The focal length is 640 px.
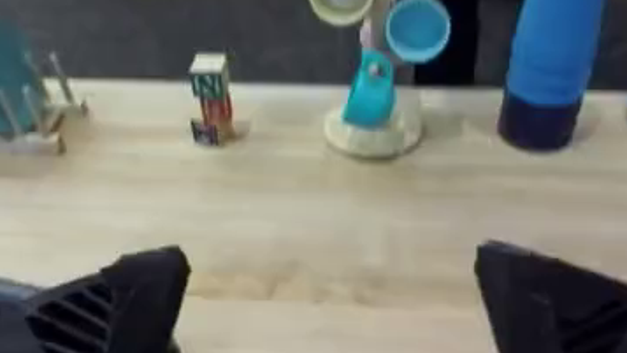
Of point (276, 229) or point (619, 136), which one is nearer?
point (276, 229)

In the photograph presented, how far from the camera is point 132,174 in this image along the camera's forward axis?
629 millimetres

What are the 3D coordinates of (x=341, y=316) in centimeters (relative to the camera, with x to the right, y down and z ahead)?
(2.2, 10.8, 48.6)

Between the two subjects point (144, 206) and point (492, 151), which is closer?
point (144, 206)

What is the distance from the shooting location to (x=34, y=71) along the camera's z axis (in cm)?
69.3

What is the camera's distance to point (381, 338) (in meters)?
0.47

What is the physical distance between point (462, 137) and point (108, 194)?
351 millimetres

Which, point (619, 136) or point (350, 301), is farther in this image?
point (619, 136)

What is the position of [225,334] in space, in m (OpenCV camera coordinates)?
(-0.066, 0.119, 0.478)

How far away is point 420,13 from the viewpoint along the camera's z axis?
1.867ft

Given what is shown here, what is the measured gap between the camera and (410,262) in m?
0.52

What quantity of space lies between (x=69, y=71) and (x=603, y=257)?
241.3 centimetres

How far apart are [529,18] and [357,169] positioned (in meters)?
0.20

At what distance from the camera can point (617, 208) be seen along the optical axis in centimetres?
56.2

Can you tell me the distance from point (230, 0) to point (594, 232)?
2.65 m

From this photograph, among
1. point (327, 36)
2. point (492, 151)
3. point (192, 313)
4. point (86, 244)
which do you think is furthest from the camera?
point (327, 36)

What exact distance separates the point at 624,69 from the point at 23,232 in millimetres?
2294

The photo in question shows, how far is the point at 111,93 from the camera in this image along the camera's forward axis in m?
0.74

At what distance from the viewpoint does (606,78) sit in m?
2.31

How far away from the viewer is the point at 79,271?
0.53 metres

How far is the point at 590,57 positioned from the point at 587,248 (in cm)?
17.4

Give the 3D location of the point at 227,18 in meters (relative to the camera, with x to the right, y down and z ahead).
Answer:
(-0.371, -0.682, 2.835)

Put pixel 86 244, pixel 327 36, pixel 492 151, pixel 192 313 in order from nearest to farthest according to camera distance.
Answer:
1. pixel 192 313
2. pixel 86 244
3. pixel 492 151
4. pixel 327 36
